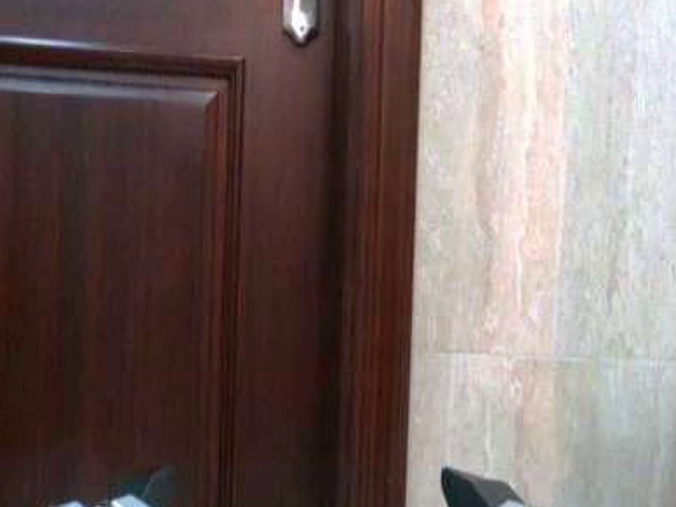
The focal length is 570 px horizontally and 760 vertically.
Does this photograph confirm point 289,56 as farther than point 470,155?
Yes

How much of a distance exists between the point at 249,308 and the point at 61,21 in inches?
13.80

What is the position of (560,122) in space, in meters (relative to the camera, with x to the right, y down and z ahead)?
(0.257, -0.114, 0.692)

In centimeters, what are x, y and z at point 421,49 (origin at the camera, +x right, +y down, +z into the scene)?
(9.0, -16.8, 64.1)

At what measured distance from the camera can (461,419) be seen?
0.66m

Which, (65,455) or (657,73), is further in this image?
(657,73)

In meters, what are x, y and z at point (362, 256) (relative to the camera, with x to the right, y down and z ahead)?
(0.026, 0.003, 0.629)

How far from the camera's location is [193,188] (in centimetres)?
69.8

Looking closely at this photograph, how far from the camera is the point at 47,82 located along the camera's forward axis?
2.179 ft

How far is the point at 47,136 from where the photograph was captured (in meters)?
0.66

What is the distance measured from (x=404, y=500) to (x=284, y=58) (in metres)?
0.43

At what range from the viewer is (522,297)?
0.68 metres

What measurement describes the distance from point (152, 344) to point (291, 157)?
25.0 cm

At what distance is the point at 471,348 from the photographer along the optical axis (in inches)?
26.08

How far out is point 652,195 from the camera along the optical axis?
28.10 inches

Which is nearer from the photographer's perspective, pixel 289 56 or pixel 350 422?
pixel 350 422

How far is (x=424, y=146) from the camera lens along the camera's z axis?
658 millimetres

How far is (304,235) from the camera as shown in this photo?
0.72 metres

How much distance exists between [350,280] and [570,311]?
26.5 cm

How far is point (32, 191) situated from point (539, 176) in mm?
606

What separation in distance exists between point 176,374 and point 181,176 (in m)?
0.19
